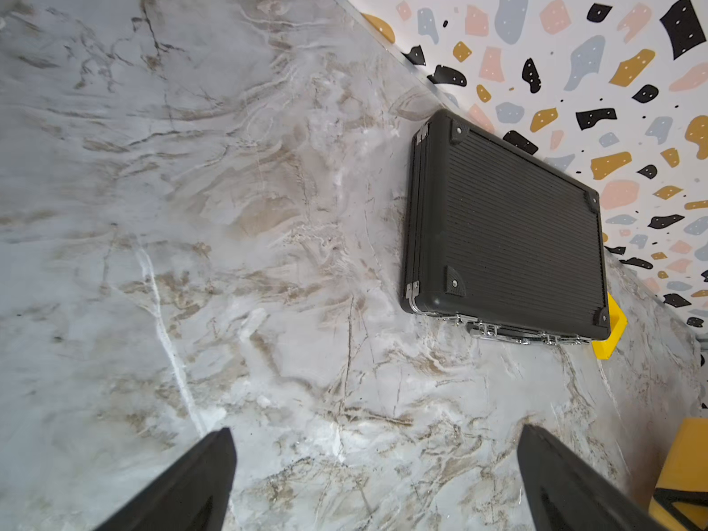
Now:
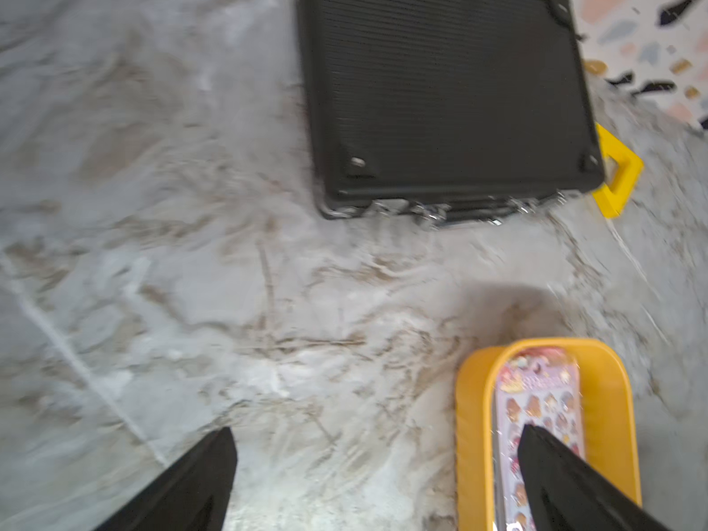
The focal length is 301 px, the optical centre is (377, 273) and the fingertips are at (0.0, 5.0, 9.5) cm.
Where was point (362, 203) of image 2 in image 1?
[447, 313]
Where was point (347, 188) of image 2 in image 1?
[442, 300]
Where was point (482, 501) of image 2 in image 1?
out of view
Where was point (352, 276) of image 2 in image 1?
[412, 363]
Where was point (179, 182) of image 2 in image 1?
[302, 252]
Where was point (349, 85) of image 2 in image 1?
[456, 222]
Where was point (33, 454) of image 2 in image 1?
[125, 472]
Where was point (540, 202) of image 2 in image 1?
[561, 339]
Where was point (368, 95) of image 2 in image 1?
[467, 233]
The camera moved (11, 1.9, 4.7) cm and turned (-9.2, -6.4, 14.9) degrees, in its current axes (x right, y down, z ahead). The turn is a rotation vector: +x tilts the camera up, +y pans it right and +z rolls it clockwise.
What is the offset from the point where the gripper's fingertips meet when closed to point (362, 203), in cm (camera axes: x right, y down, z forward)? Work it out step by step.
Same point in image 1: (447, 313)
Lens distortion: small
With the camera's turn undone = (447, 313) rotated by (9.2, 6.4, -14.9) degrees = (485, 241)
Shift in x = 485 - 362 = 123 px
Pixels from centre = 485 - 377 = 108 px
Depth = (focal length · move right - pixels from centre · move ahead) / shift = (301 · 11 - 108 · 4.7) / 123 = (3311 - 507.6) / 123 = 2803.4 / 123 = 22.8 cm
Right of the camera ≈ -1.1 cm
Down from the camera ≈ -5.0 cm
From the fingertips = (right, down, depth) - fingertips = (-1.1, -5.0, 22.8) - (0.0, 5.0, 9.5) = (-1.1, -10.0, 13.3) cm
Is that point where the fingertips would close? no
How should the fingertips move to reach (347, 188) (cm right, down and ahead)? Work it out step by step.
Same point in image 1: (442, 300)
Lens distortion: small
With the camera's turn undone = (442, 300) rotated by (9.2, 6.4, -14.9) degrees = (477, 229)
Shift in x = 477 - 347 = 130 px
Pixels from centre = 477 - 377 = 100 px
Depth = (focal length · move right - pixels from centre · move ahead) / shift = (301 · 11 - 100 · 4.7) / 130 = (3311 - 470) / 130 = 2841 / 130 = 21.9 cm
Right of the camera ≈ -2.2 cm
Down from the camera ≈ -5.8 cm
From the fingertips = (right, down, depth) - fingertips = (-2.2, -5.8, 21.9) - (0.0, 5.0, 9.5) = (-2.2, -10.8, 12.4) cm
Is that point where the fingertips would close? no
